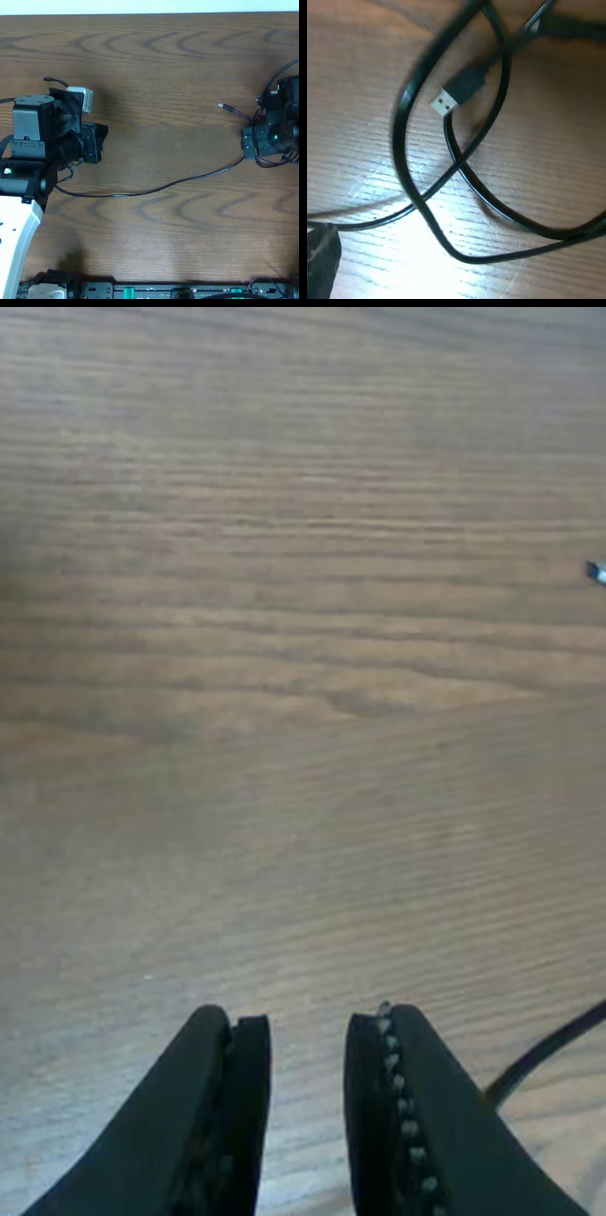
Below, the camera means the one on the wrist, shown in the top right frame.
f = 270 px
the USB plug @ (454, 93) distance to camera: 16.0cm
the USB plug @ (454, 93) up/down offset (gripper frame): up by 3.4cm
